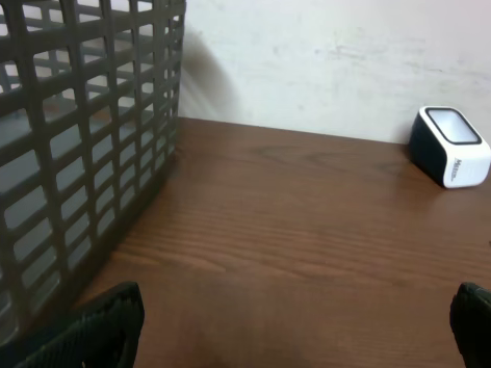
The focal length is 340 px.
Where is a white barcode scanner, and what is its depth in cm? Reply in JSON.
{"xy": [450, 150], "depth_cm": 48.0}
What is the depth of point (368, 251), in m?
0.371
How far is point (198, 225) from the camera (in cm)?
36.9
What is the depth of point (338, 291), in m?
0.317
